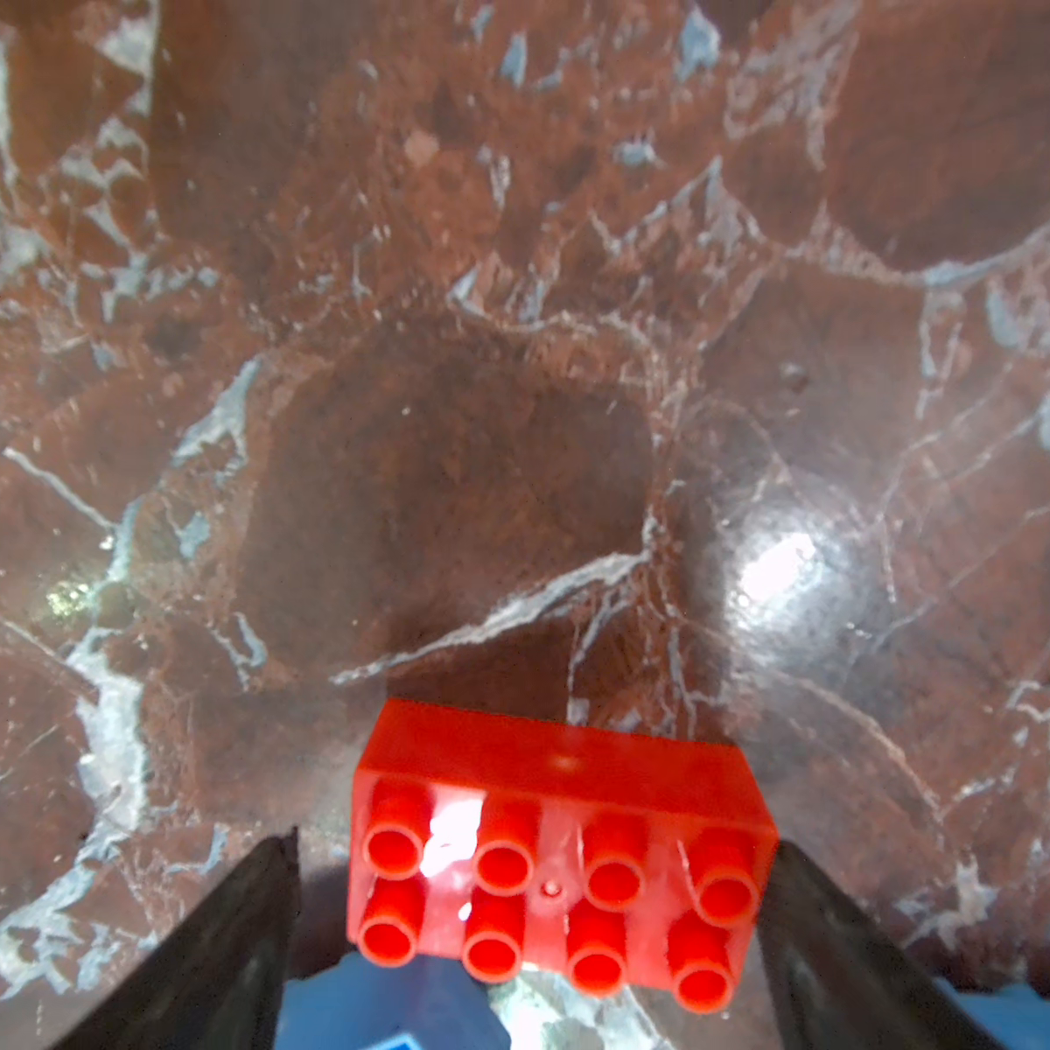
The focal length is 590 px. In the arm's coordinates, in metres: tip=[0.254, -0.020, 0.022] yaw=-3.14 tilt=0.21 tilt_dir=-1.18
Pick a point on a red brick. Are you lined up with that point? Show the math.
Red brick: at (554, 764)
Where the gripper would land: (510, 866)
Error right in the picture ~ 0.006 m
Error up in the picture ~ 0.015 m
Picture right, in the arm's axes = (cos(yaw), sin(yaw)) = (cos(-3.14), sin(-3.14)) = (-1.000, -0.002)
Picture up, in the arm's axes = (-sin(yaw), cos(yaw)) = (0.002, -1.000)
Move = error right * picture right + error up * picture up = 0.006 * (-1.000, -0.002) + 0.015 * (0.002, -1.000) = (-0.006, -0.015) m
New position = tip + move = (0.254, -0.020) + (-0.006, -0.015) = (0.248, -0.035) m
Length of the move = sqrt((-0.006)**2 + (-0.015)**2) = 0.016 m
Lined up (within 0.02 m)? 0.016 < 0.02, so yes
